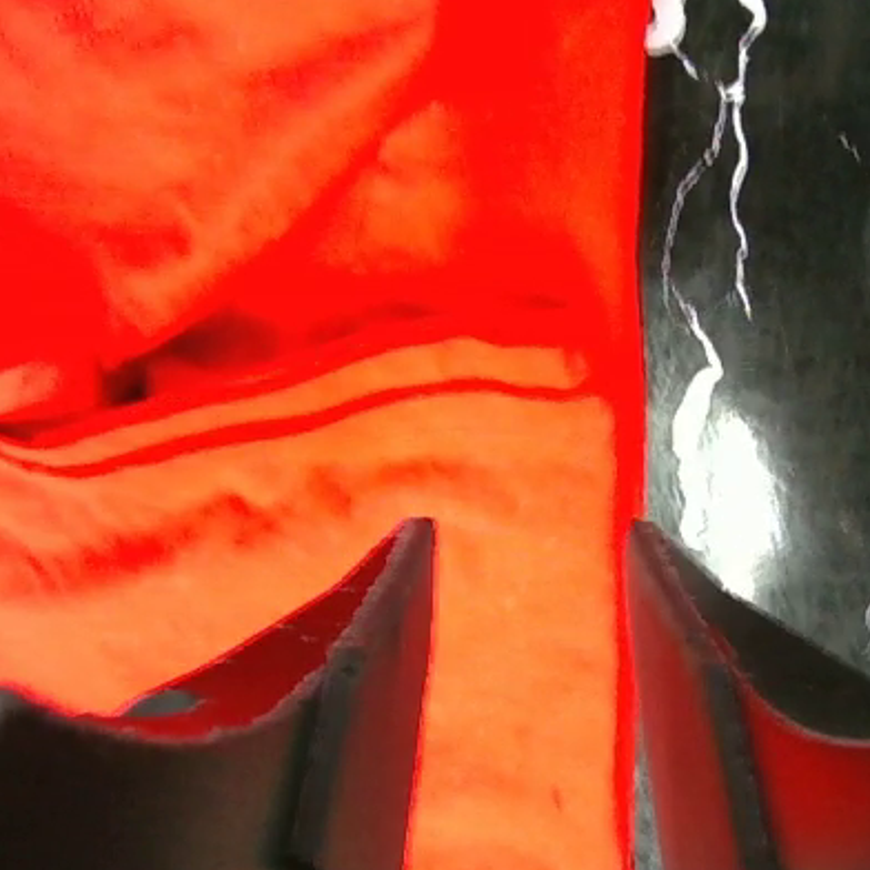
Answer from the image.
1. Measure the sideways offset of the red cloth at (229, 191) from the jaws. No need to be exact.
left 0.07 metres
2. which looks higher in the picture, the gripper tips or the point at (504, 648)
the gripper tips
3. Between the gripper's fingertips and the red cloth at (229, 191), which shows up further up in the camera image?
the red cloth at (229, 191)
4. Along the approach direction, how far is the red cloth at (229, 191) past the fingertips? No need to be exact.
0.09 metres
